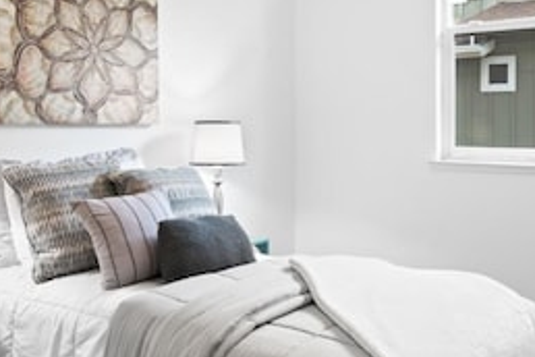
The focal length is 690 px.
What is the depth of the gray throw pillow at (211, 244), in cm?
243.6
